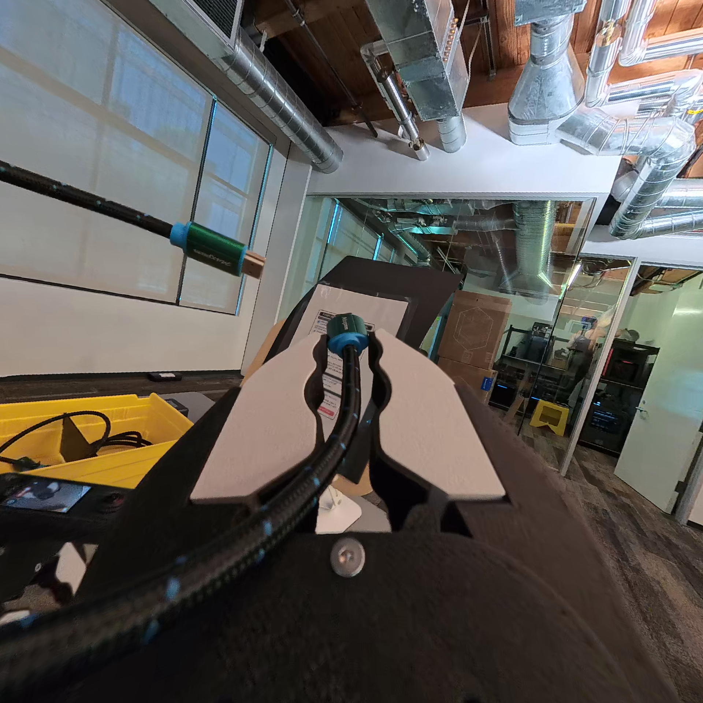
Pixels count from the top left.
The vector from pixel <395, 126> to the green plug located at <345, 326> has a length of 3.68 metres.
The Euclidean distance from pixel <297, 99> to pixel <14, 83> measures 1.92 metres.
Between pixel <14, 83> and the green plug located at <345, 326>, the one more in the foreground is the green plug located at <345, 326>.
Of the pair pixel <354, 120> and pixel <54, 388>, the one farther out is pixel <354, 120>.
From the lens, pixel <297, 99> is about 2.67 metres away.
